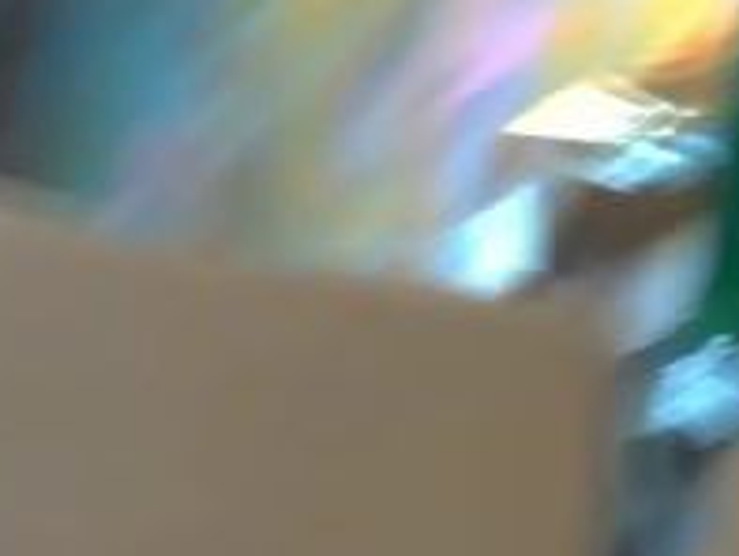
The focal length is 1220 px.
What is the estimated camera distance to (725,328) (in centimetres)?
49.3

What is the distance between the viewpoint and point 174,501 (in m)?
0.392

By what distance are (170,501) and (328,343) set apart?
0.072m

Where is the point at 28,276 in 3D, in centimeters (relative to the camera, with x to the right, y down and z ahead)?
(-9.8, -0.1, 37.5)

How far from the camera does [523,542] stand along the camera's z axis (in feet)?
1.497

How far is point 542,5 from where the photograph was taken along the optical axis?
2.118 ft

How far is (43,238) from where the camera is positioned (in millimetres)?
379

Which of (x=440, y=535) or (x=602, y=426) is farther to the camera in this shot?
(x=602, y=426)

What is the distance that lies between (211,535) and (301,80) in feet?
1.681

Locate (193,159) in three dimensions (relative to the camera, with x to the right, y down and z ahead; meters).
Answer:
(-0.134, -0.093, 0.994)

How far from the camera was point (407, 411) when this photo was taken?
43.2 centimetres

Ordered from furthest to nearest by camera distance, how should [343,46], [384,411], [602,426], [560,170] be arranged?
[343,46] > [560,170] > [602,426] > [384,411]

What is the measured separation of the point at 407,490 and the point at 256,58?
55.9 cm

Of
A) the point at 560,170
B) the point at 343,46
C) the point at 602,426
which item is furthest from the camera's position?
the point at 343,46

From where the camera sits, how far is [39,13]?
139.2cm

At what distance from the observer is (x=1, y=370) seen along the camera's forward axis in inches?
14.53

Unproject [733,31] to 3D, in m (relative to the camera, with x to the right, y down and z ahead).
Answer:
(0.158, -0.107, 0.511)

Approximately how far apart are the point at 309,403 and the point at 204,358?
0.040 metres

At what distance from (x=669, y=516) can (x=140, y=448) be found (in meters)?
0.236

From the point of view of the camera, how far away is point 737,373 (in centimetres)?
48.5

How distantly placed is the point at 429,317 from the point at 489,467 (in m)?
0.061
